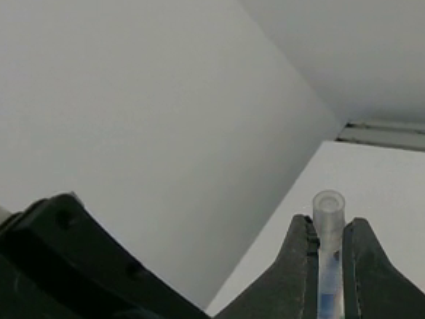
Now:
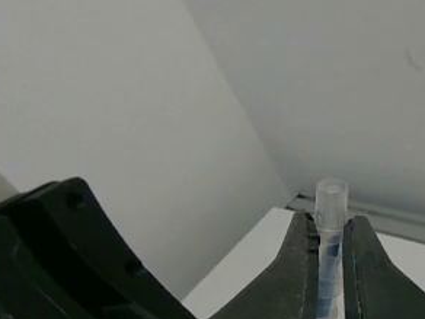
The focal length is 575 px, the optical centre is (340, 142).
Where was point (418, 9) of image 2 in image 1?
out of view
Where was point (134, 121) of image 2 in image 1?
[173, 80]
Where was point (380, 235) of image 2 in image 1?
out of view
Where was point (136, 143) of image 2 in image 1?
[179, 101]
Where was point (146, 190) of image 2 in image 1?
[198, 144]
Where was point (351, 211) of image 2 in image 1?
[399, 133]
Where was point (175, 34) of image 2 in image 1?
out of view
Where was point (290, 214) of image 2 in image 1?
[339, 145]
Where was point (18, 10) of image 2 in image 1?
out of view
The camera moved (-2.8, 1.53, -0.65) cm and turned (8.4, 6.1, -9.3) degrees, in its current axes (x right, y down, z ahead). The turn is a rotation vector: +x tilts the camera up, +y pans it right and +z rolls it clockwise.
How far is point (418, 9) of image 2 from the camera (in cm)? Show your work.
Same point in image 1: out of view, so can't triangulate
Depth by eye ≈ 57.3 cm
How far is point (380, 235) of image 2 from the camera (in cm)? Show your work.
Same point in image 1: out of view, so can't triangulate
Depth by eye ≈ 72.8 cm
